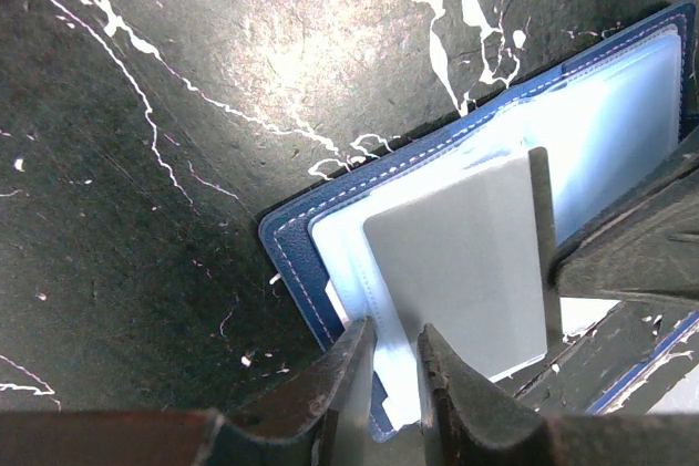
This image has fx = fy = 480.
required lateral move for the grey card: right
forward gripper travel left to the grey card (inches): 0.8
